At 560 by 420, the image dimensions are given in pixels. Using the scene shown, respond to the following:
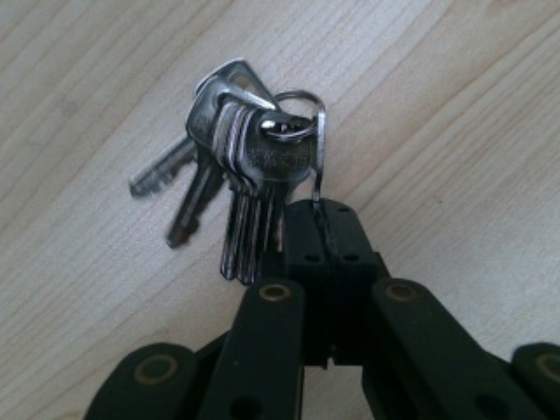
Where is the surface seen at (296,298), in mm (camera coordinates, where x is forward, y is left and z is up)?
(70, -3, -16)

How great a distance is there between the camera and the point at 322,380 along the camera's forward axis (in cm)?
11.6

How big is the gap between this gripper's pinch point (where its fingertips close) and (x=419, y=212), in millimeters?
34

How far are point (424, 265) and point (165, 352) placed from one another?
8.3 centimetres

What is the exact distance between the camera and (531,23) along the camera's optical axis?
11.3cm

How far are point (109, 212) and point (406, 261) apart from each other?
0.09 metres

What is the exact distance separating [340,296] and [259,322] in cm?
2.1

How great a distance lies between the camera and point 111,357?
0.12 metres

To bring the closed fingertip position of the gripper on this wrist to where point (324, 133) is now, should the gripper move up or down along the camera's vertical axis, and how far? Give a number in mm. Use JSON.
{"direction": "up", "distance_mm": 30}

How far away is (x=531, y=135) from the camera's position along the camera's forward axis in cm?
11.4

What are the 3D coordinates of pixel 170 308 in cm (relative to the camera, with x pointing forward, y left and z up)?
(11.8, 3.4, -3.1)

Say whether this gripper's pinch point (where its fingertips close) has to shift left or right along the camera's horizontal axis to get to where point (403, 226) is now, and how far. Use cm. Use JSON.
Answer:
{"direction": "right", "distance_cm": 2.9}

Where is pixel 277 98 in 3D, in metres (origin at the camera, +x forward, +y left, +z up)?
(0.115, 0.001, 0.034)

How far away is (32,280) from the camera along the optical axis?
119mm

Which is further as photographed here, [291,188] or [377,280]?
[291,188]

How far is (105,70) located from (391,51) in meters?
0.09

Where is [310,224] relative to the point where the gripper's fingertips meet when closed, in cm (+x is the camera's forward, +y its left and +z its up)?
(-2.3, 0.1, 0.4)

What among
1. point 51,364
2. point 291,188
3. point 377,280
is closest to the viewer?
point 377,280

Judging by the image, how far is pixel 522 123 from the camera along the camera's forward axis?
11.4cm

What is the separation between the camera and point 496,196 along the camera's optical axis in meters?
0.12

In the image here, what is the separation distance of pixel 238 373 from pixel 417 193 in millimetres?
83

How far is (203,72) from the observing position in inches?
4.54

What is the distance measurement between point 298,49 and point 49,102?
0.08 m

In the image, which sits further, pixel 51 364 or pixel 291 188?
pixel 51 364

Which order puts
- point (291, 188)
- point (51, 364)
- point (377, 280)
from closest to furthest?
point (377, 280)
point (291, 188)
point (51, 364)

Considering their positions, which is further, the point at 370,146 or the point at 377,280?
the point at 370,146

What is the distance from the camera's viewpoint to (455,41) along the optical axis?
0.11 metres
